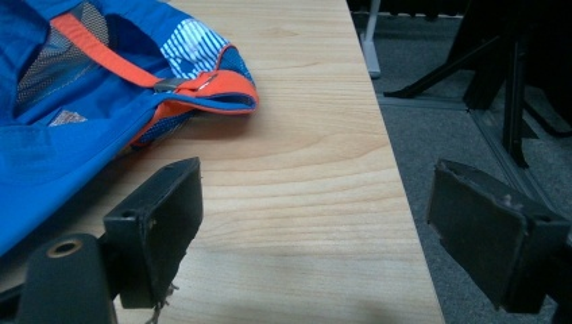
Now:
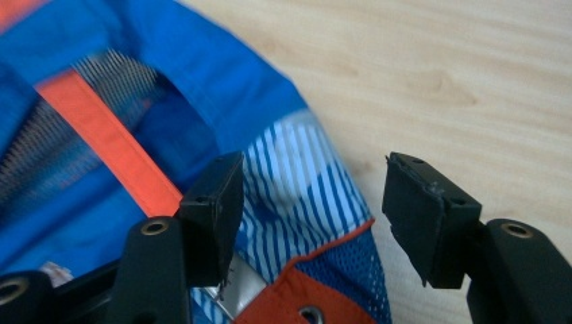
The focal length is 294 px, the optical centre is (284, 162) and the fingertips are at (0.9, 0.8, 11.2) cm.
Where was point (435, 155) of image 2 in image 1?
[277, 53]
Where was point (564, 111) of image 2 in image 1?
[340, 31]
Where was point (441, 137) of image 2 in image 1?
[280, 46]
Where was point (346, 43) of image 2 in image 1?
[223, 25]
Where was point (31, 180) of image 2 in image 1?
[41, 88]
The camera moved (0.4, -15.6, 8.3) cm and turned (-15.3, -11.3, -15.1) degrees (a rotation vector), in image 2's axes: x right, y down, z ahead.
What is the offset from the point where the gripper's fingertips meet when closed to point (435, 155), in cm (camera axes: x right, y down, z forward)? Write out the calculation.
In image 1: (277, 53)
Lens distortion: small
Without the rotation = (277, 53) rotated by (15.3, 11.3, 15.1) degrees = (385, -42)
Parallax in y = -42 - 155 = -197 px
Pixels from centre = -42 - 162 = -204 px
Depth = (focal length * move down - pixels from centre * move ahead) / parallax = (294 * (-15.6) - (-204) * 8.3) / (-197) = (-4586.4 - (-1693.2)) / (-197) = -2893.2 / (-197) = 14.7 cm
Right of the camera = (x - centre x) * depth / focal length = (435 - 284) * 14.7 / 294 = 7.5 cm
Down from the camera = (y - centre y) * depth / focal length = (155 - 162) * 14.7 / 294 = -0.3 cm
Offset = (right, down, depth) - fingertips = (7.5, -0.3, 14.7) - (0.9, 0.8, 11.2) = (6.6, -1.1, 3.5) cm
Between the fingers? no
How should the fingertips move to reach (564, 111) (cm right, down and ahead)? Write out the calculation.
In image 1: (340, 31)
Lens distortion: small
Without the rotation = (340, 31) rotated by (15.3, 11.3, 15.1) degrees = (474, -60)
Parallax in y = -60 - 111 = -171 px
Pixels from centre = -60 - 162 = -222 px
Depth = (focal length * move down - pixels from centre * move ahead) / parallax = (294 * (-15.6) - (-222) * 8.3) / (-171) = (-4586.4 - (-1842.6)) / (-171) = -2743.8 / (-171) = 16.0 cm
Right of the camera ≈ 15.4 cm
Down from the camera ≈ -2.8 cm
Offset = (right, down, depth) - fingertips = (15.4, -2.8, 16.0) - (0.9, 0.8, 11.2) = (14.5, -3.6, 4.8) cm
Between the fingers? no
